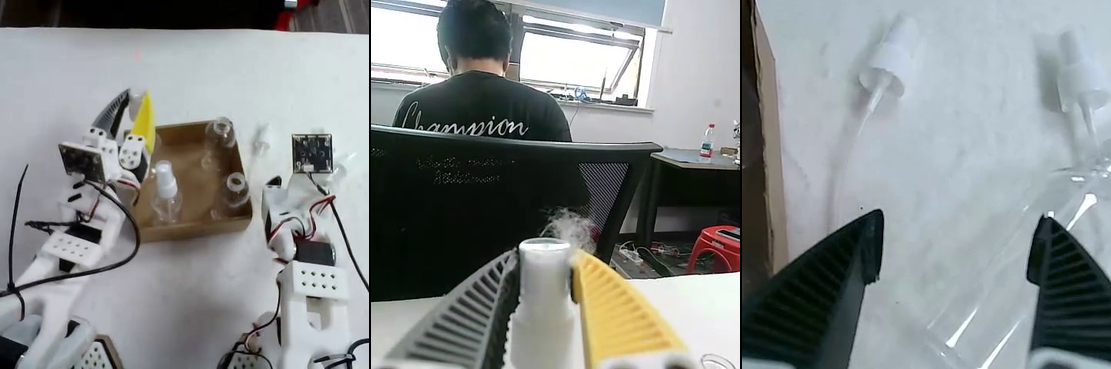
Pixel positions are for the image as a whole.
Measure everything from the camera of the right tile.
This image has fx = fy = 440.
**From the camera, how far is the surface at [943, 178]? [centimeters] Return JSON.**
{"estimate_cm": 22.7}

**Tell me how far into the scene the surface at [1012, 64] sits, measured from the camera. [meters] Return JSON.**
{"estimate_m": 0.259}

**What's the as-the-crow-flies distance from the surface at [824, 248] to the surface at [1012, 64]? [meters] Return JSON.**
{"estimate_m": 0.184}

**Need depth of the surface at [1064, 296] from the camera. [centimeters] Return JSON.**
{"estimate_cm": 10.0}

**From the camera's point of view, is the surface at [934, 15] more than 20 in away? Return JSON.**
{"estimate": false}

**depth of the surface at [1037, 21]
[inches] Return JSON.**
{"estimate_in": 10.8}

